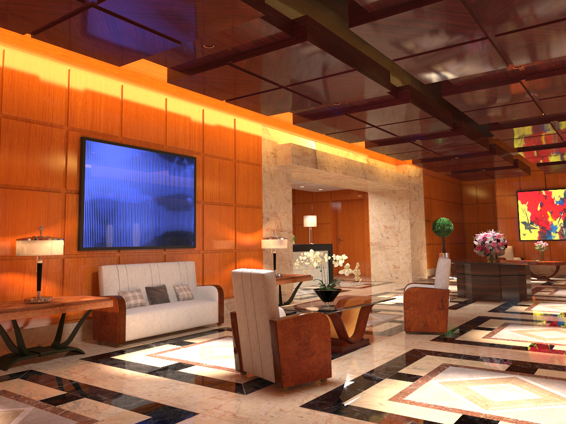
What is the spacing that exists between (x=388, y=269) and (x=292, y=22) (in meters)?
10.9

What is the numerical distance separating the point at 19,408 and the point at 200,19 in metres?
3.56

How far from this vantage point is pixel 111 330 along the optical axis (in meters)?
5.77

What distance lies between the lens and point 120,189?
667 cm

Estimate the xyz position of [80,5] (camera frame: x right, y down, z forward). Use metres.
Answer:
(-1.77, -1.64, 4.28)

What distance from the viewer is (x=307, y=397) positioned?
376 cm

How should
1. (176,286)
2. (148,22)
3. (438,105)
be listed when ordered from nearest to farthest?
(148,22), (176,286), (438,105)

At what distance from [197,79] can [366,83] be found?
2.21 m

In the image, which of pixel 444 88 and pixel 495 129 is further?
pixel 495 129

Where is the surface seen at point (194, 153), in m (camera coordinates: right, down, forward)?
(-1.44, -0.64, 7.95)

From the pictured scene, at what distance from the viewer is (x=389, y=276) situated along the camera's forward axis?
1475cm

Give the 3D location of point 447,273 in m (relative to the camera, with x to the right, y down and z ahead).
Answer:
(2.11, 1.03, 6.25)

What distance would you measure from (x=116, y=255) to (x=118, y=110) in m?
1.99

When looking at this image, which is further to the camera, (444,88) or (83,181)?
(444,88)

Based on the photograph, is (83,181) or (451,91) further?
(451,91)

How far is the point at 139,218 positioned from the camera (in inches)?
271

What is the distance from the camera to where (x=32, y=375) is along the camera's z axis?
4547mm

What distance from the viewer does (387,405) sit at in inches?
140

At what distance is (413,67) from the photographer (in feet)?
19.5

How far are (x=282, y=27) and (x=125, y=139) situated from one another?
118 inches

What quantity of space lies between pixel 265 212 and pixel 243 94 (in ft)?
10.1

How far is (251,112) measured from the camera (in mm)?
9280

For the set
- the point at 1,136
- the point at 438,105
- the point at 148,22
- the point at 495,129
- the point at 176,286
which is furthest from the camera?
the point at 495,129
